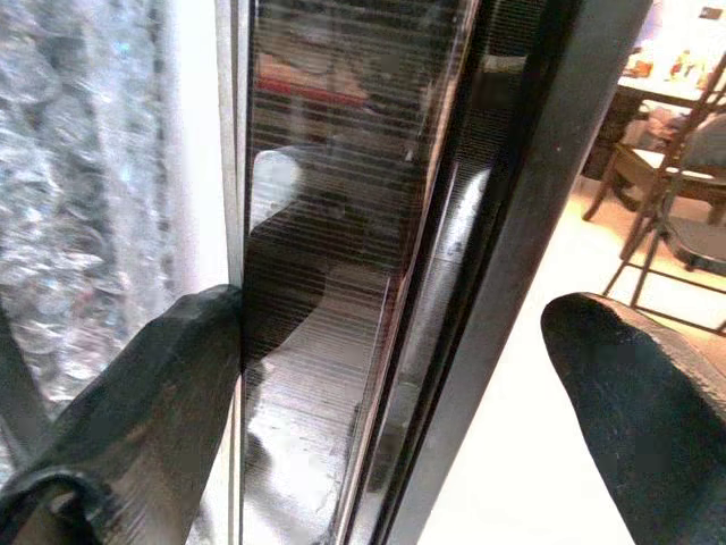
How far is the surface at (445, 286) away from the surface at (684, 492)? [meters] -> Roughly 0.046 m in a straight line.
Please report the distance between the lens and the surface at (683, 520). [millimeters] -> About 62 mm from the camera.
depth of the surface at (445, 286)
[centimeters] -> About 8.7 cm from the camera.
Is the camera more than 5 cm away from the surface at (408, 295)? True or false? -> true
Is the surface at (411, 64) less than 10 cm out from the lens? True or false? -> true
